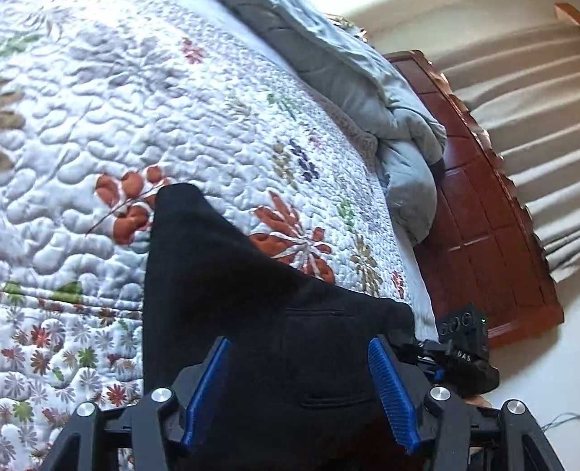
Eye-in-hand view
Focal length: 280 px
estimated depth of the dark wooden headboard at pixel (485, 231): 0.982m.
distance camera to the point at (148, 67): 0.260m.
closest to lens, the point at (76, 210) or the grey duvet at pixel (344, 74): The point at (76, 210).
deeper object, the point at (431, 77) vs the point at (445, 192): The point at (431, 77).
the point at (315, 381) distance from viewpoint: 0.212m.
